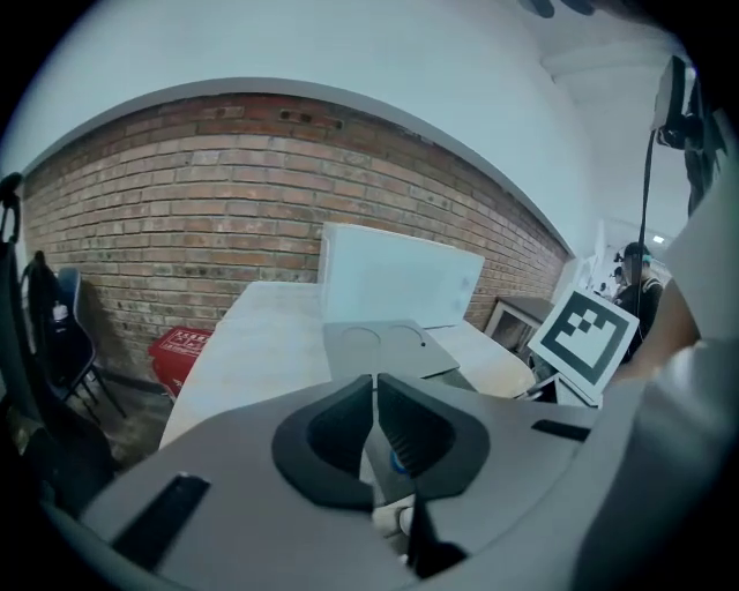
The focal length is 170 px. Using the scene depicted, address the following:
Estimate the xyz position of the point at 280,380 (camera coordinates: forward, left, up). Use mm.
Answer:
(268, 161, -156)

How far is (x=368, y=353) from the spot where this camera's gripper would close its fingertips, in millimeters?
216

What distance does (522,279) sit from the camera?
4.160 ft

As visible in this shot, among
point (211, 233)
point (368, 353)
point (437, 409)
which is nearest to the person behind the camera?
point (437, 409)

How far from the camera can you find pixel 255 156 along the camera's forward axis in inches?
17.47

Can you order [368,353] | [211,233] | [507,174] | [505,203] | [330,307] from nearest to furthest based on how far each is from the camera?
[368,353]
[330,307]
[211,233]
[507,174]
[505,203]

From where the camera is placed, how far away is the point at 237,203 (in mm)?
485

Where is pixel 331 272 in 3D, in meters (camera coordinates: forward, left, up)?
(0.347, 0.080, 0.039)

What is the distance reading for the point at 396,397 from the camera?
86 mm

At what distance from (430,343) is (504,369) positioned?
24.6 centimetres

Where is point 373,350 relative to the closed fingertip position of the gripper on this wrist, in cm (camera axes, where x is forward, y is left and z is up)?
(21.8, 0.4, -5.9)

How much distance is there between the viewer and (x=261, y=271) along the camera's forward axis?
604 mm

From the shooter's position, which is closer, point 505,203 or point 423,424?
point 423,424

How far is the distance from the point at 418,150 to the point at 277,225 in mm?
651

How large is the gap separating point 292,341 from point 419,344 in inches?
11.22

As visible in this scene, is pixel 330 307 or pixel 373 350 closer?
pixel 373 350

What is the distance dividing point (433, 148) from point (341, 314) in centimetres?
80.6

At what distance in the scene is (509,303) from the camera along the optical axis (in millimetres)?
1099

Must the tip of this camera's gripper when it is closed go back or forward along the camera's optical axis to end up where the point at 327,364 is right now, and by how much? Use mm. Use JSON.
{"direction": "forward", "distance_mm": 221}

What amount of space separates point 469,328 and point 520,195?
35.53 inches

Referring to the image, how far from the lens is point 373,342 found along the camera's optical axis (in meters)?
0.352

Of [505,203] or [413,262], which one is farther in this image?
[505,203]

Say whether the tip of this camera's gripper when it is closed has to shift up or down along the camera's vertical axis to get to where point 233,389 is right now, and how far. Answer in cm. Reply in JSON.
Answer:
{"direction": "down", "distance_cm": 10.8}

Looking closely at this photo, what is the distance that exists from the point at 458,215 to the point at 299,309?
0.856 m

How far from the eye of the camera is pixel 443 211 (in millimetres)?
764

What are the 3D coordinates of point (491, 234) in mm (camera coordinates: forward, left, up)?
(927, -741, 356)

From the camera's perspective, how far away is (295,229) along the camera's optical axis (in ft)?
1.938
